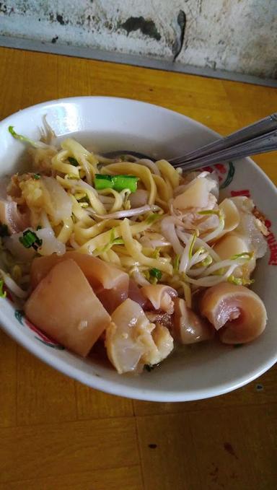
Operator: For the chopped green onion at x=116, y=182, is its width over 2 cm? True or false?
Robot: False.
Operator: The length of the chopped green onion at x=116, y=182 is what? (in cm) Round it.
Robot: Around 3 cm, longest side.
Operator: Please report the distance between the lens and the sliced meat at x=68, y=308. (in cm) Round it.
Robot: The depth is 32 cm.
